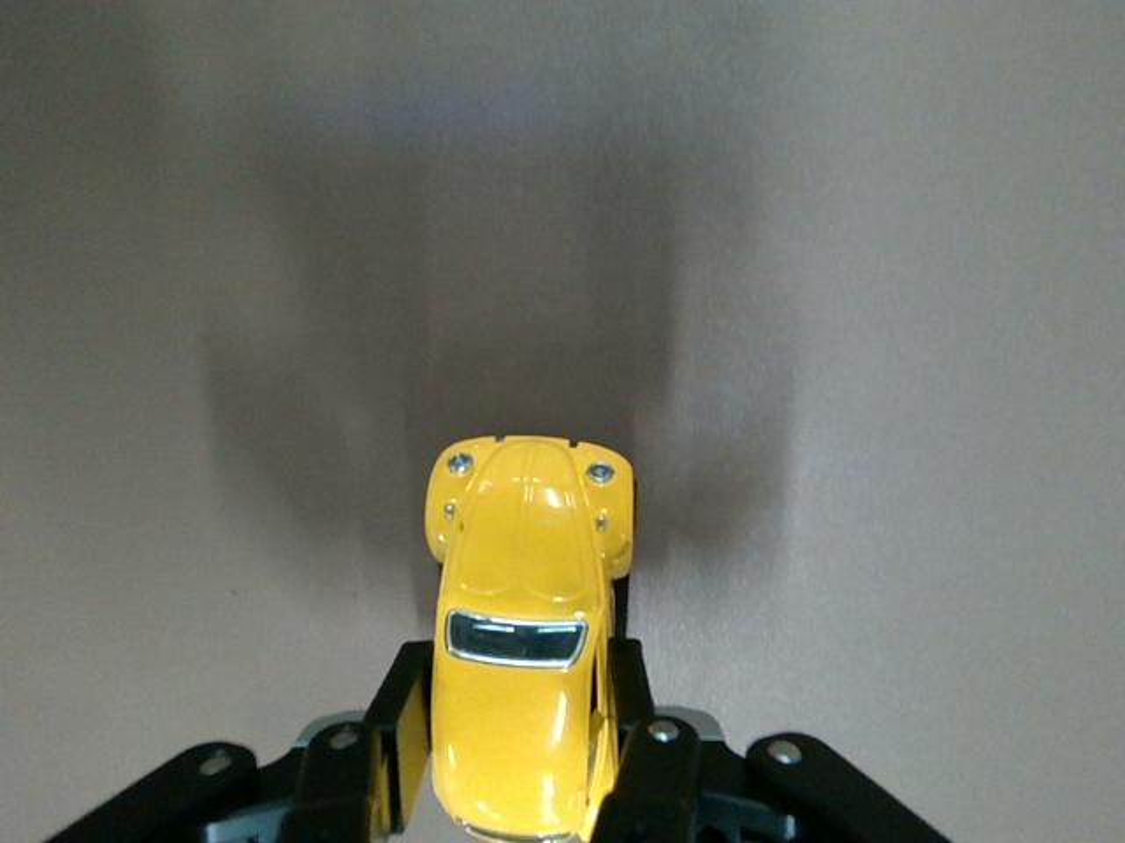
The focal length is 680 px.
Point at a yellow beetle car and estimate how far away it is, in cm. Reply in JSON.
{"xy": [529, 513], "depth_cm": 13.6}
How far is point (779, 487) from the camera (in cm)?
16.1
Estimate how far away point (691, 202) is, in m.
0.150
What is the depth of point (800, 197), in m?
0.149
